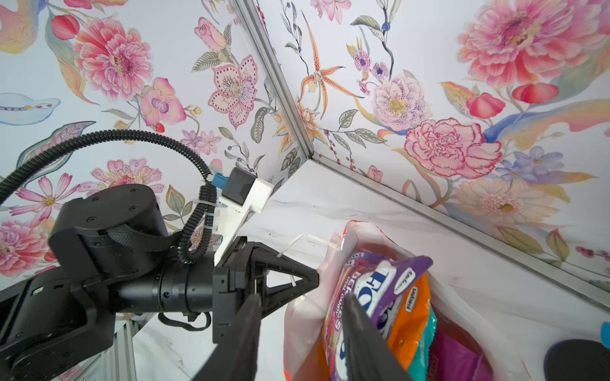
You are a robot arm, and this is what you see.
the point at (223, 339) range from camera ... 7.0 cm.
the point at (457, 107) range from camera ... 34.5 cm.
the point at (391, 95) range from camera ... 41.4 cm.
